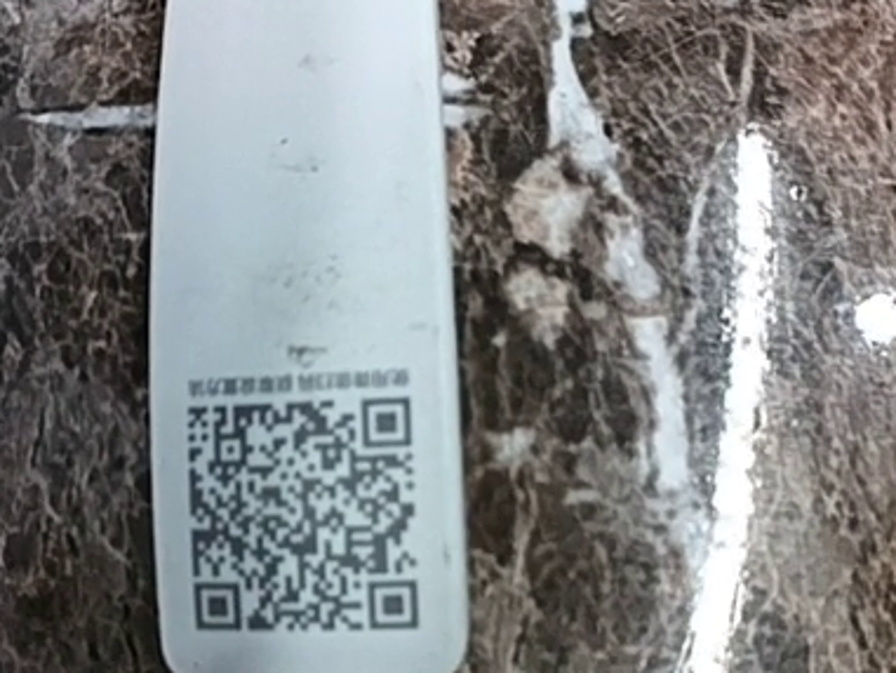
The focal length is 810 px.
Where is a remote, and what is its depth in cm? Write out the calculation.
Position in the image: (302, 337)
Edges: (151, 290), (450, 280)
Span in the image = √((450 − 151)² + (290 − 280)²) = 299 px
Physical span ≈ 3.5 cm
Distance from the camera = focal length × physical span / span in the image = 810 × 3.5 / 299 = 9.5 cm
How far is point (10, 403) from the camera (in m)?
0.111
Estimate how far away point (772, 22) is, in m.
0.108
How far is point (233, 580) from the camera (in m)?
0.087
